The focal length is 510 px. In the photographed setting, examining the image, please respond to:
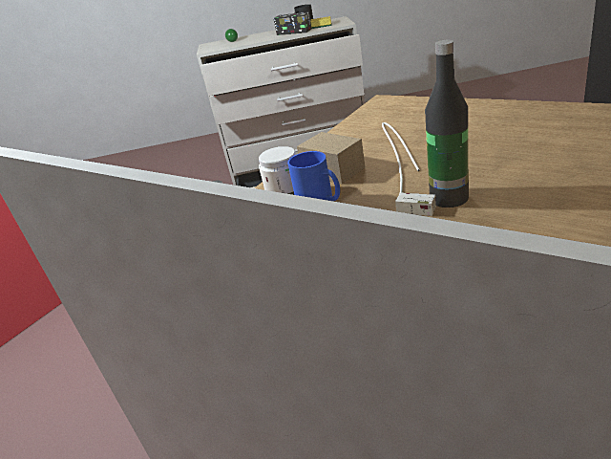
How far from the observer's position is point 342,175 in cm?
112.0

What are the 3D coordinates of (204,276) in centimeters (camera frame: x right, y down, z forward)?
(-11.0, 5.2, 56.3)

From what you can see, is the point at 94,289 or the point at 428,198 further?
the point at 428,198

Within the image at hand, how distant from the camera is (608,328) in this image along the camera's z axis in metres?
0.320

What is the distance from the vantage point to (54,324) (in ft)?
6.496

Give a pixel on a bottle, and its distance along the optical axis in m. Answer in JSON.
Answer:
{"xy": [447, 134], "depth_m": 0.889}

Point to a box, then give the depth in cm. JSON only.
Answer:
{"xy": [416, 204], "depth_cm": 95.3}

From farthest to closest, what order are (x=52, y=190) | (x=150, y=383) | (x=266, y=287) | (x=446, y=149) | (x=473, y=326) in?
1. (x=446, y=149)
2. (x=150, y=383)
3. (x=52, y=190)
4. (x=266, y=287)
5. (x=473, y=326)

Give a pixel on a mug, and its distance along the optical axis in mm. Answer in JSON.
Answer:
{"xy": [312, 176], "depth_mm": 997}

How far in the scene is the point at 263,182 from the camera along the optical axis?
108.2 cm

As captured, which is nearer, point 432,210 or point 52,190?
point 52,190

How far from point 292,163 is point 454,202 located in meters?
0.334

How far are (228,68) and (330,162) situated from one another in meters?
1.171

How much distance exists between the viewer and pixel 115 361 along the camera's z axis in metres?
0.870

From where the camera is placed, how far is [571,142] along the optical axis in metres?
1.109

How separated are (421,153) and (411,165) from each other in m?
0.067

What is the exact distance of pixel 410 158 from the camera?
1.180 m

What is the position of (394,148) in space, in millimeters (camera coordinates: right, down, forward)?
(218, -197, 1228)

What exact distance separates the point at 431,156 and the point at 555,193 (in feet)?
0.824

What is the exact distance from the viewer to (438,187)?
0.955 metres
